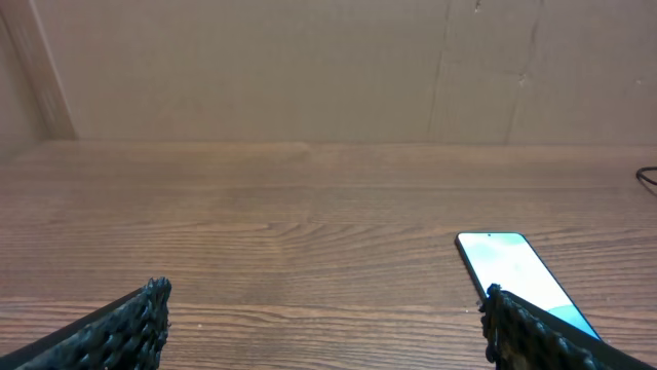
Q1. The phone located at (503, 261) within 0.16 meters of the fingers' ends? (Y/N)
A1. N

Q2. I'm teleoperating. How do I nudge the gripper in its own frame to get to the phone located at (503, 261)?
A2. right 0.176 meters, down 0.144 meters, forward 0.196 meters

